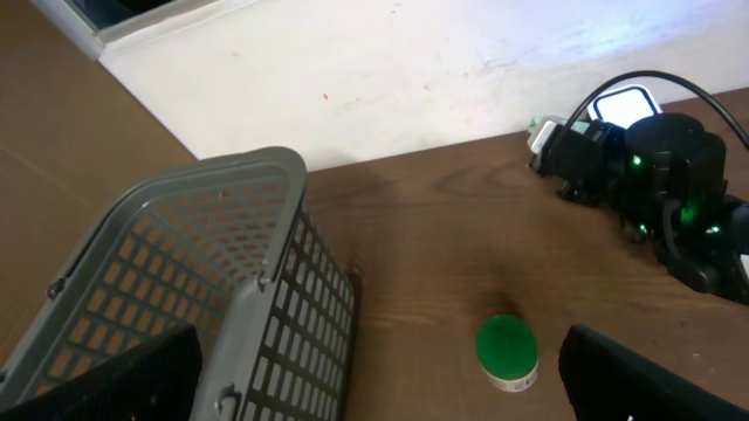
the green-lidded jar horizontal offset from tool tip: 140 mm right
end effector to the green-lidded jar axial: 232 mm
